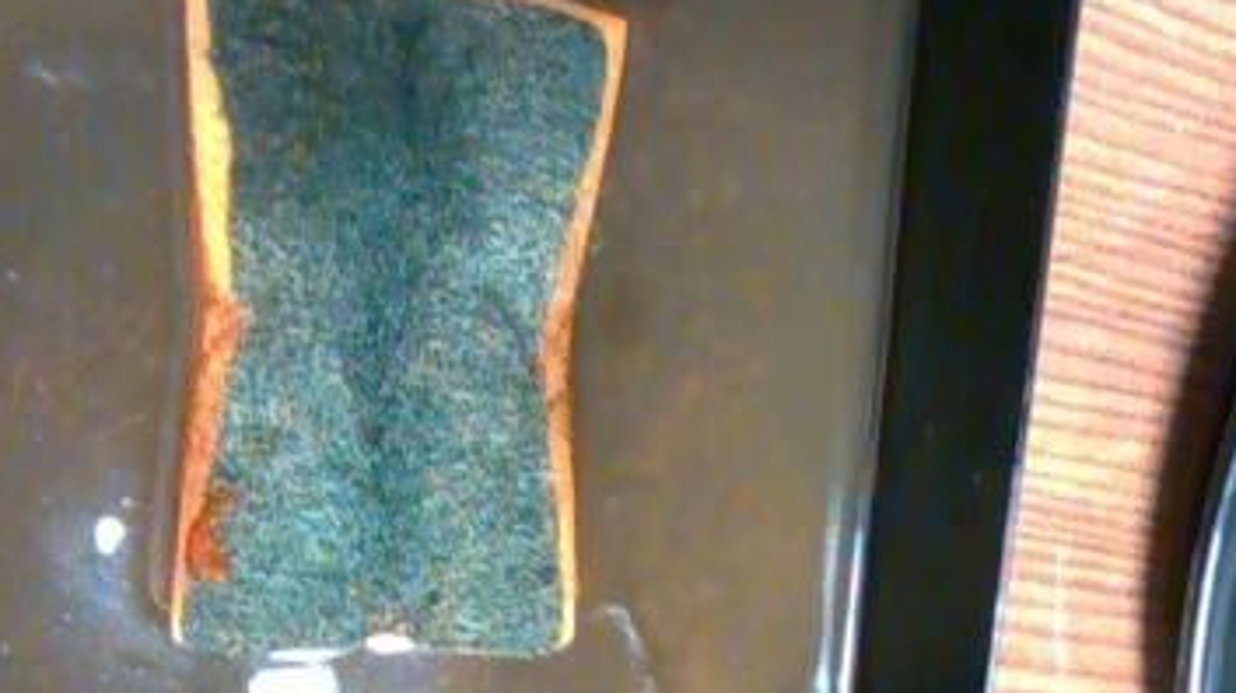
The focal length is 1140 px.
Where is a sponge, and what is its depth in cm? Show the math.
Pixel: (400, 78)
Endpoints: (197, 296), (571, 308)
Span in pixels = sqrt((571 - 197)^2 + (308 - 296)^2) = 374 px
Physical span ≈ 4.6 cm
Distance = focal length * physical span / span in pixels = 1140 * 4.6 / 374 = 14.0 cm
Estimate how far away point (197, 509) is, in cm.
14.3
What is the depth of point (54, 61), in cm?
14.7
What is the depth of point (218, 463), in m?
0.141
